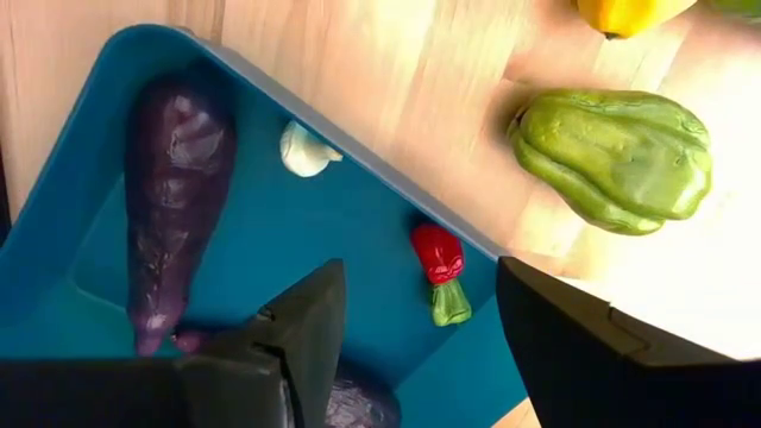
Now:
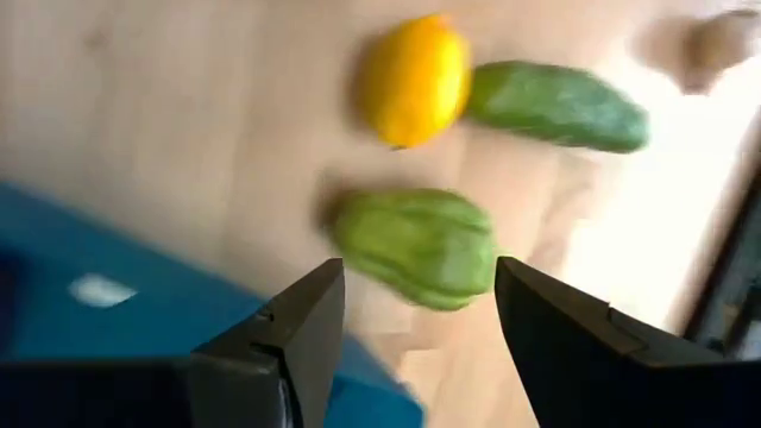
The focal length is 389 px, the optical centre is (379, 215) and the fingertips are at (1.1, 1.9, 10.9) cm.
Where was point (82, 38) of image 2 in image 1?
out of view
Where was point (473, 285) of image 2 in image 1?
[675, 208]
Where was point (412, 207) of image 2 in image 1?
[616, 109]
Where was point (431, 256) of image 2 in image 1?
[630, 167]
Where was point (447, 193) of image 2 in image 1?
[660, 97]
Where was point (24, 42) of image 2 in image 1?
out of view
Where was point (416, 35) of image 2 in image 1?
out of view
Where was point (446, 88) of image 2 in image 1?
out of view
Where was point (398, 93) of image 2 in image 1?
out of view
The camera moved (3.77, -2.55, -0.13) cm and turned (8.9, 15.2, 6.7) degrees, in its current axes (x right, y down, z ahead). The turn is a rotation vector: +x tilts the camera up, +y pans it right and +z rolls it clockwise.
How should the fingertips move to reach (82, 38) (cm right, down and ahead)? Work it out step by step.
Same point in image 1: out of view, so can't triangulate
Estimated depth: about 16.8 cm
Right of the camera: about -13.0 cm
Down from the camera: about -7.7 cm
From the fingertips = (right, down, depth) - fingertips = (-13.0, -7.7, 16.8) - (1.1, 1.9, 10.9) = (-14.1, -9.6, 5.9) cm
Between the fingers? no
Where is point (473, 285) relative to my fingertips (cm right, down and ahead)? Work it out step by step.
Same point in image 1: (675, 208)
Lens distortion: small
With the camera's turn undone = (675, 208) rotated by (-8.9, -15.2, -6.7) degrees = (538, 241)
Shift in x = 538 - 473 = 65 px
Pixels from centre = 538 - 379 = 159 px
Depth = (focal length * move right - pixels from centre * move ahead) / shift = (389 * 3.77 - 159 * (-0.13)) / 65 = (1466.53 - (-20.67)) / 65 = 1487.2 / 65 = 22.9 cm
Right of the camera = (x - centre x) * depth / focal length = (473 - 379) * 22.9 / 389 = 5.5 cm
Down from the camera = (y - centre y) * depth / focal length = (285 - 215) * 22.9 / 389 = 4.1 cm
From the fingertips = (right, down, depth) - fingertips = (5.5, 4.1, 22.9) - (1.1, 1.9, 10.9) = (4.4, 2.2, 12.0) cm
Between the fingers? no
